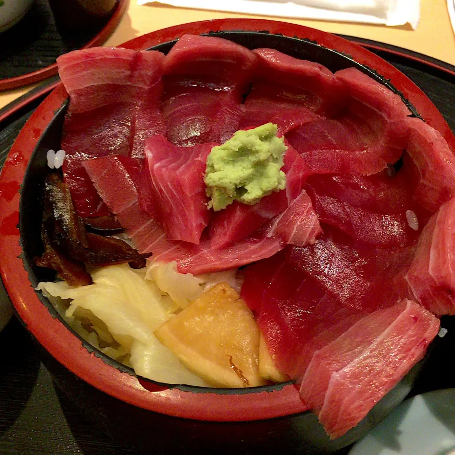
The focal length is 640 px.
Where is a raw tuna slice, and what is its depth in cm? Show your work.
Position in the image: (107, 111)
Edge pixels: (78, 213), (125, 49)
Span in pixels = sqrt((125 - 78)^2 + (213 - 49)^2) = 171 px
Real span ≈ 6.4 cm
Depth = focal length * real span / span in pixels = 640 * 6.4 / 171 = 24.0 cm
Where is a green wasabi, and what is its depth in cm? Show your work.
Position in the image: (245, 168)
Edge pixels: (208, 203), (281, 136)
Span in pixels = sqrt((281 - 208)^2 + (203 - 136)^2) = 99 px
Real span ≈ 3.2 cm
Depth = focal length * real span / span in pixels = 640 * 3.2 / 99 = 20.7 cm
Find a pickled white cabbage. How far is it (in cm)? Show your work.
Position in the image: (133, 313)
Edge pixels: (36, 287), (238, 289)
Span in pixels = sqrt((238 - 36)^2 + (289 - 287)^2) = 202 px
Real span ≈ 6.6 cm
Depth = focal length * real span / span in pixels = 640 * 6.6 / 202 = 20.9 cm
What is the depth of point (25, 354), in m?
0.23
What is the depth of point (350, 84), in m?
0.23
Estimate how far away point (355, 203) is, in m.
0.22
